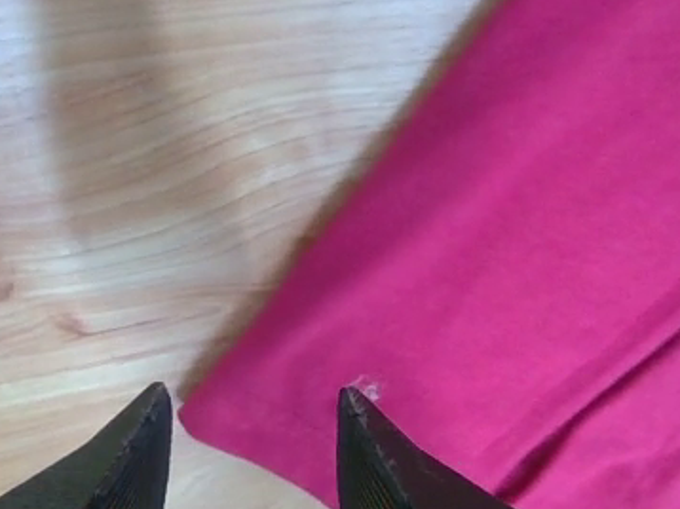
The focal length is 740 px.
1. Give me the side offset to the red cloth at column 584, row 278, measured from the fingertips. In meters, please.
Right: 0.087 m.
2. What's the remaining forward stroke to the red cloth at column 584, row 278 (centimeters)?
Approx. 5.1 cm.
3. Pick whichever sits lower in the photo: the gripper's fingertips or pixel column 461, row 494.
Pixel column 461, row 494.
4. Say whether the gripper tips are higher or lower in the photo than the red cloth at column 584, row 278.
Lower.
